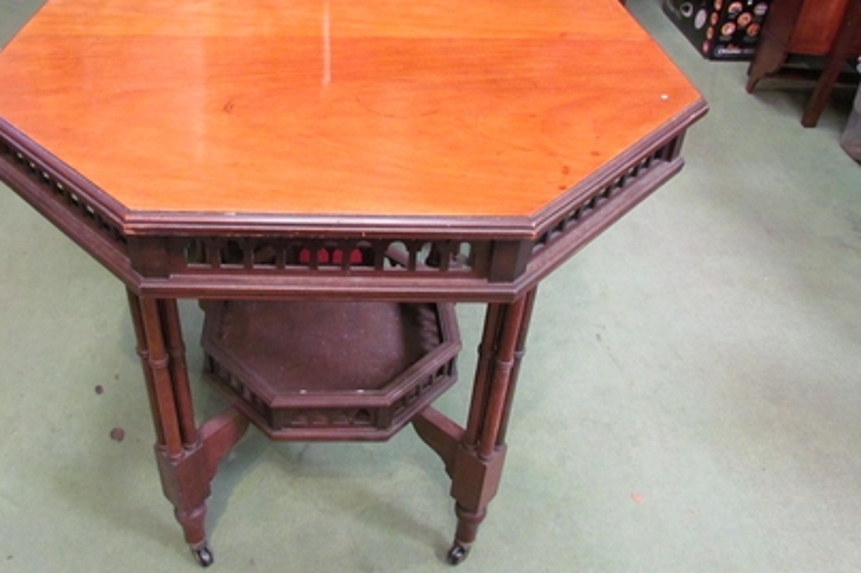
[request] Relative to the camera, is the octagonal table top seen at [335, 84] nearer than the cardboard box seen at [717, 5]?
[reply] yes
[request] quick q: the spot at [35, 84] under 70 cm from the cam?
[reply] no
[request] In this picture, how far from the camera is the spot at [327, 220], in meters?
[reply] It's roughly 1.150 m from the lens.
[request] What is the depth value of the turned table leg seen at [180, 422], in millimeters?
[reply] It's about 1479 mm away.
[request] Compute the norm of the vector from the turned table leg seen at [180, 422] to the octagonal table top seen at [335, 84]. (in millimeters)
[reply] They're about 540 mm apart.
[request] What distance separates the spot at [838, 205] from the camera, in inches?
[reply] I'd estimate 96.6 in.
